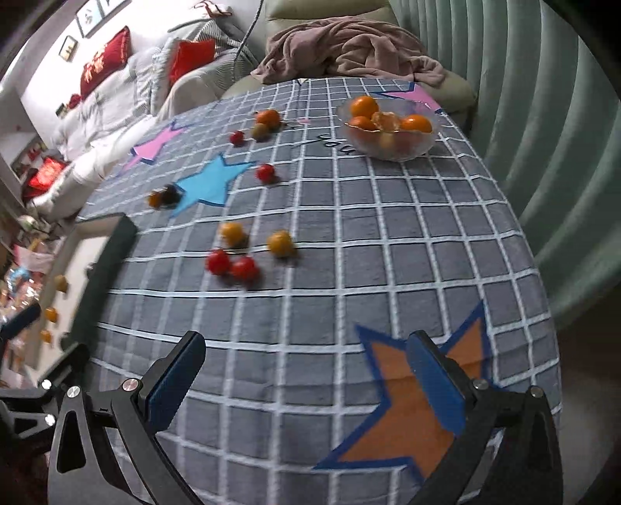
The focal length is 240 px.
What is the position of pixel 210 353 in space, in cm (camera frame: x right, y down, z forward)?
(-7.2, 6.8, 16.6)

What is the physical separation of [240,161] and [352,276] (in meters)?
0.226

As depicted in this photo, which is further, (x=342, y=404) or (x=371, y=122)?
(x=371, y=122)

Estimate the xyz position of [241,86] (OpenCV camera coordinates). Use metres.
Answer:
(-0.244, -0.687, 0.706)

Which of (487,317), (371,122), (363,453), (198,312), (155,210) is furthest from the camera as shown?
(155,210)

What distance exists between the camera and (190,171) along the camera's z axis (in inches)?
12.27

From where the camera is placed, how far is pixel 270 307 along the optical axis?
17.8 centimetres

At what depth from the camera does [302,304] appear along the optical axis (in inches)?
6.92

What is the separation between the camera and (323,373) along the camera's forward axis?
14.7 centimetres

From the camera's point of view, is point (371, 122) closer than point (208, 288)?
No

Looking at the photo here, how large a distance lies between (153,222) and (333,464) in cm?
32.0

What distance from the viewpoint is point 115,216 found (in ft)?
0.819

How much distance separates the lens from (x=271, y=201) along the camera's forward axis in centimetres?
24.0

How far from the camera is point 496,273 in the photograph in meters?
0.156

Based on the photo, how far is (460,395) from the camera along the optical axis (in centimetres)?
5.8

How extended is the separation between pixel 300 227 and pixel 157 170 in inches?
12.76

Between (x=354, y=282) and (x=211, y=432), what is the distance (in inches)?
6.20
